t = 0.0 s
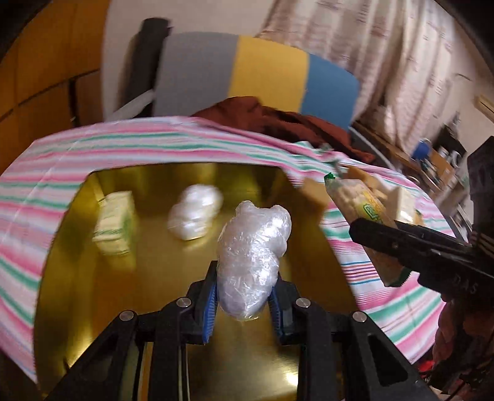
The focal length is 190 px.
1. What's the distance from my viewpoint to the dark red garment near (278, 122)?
54.7 centimetres
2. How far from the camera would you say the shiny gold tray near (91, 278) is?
14.0 centimetres
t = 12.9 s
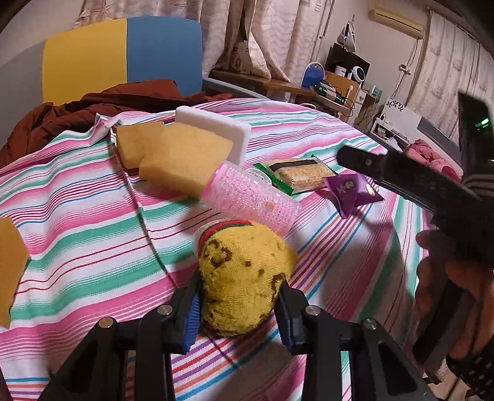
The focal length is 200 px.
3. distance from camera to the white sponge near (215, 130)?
21.1 centimetres
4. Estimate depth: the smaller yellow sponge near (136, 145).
17.8 centimetres
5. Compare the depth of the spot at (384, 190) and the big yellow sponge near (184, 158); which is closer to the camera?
the big yellow sponge near (184, 158)
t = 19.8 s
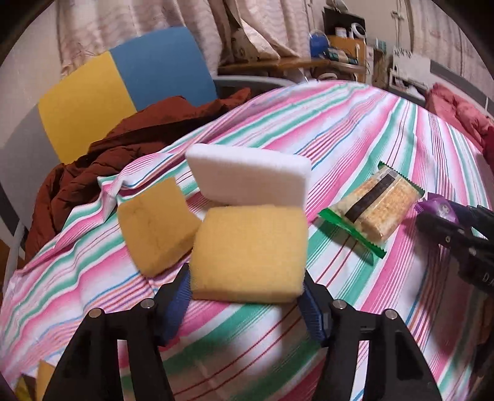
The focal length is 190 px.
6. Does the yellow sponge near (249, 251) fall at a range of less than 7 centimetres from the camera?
no
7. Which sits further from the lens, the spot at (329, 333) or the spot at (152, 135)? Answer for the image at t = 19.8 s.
the spot at (152, 135)
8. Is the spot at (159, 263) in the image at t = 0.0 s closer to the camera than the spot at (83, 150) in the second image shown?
yes
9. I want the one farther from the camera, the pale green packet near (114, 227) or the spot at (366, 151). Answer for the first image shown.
the spot at (366, 151)
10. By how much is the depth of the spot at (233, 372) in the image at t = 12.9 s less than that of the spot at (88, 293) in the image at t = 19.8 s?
5.4 centimetres
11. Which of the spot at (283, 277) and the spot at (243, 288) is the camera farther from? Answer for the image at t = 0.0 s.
the spot at (283, 277)
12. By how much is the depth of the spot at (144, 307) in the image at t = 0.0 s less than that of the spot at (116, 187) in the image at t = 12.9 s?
2.7 centimetres
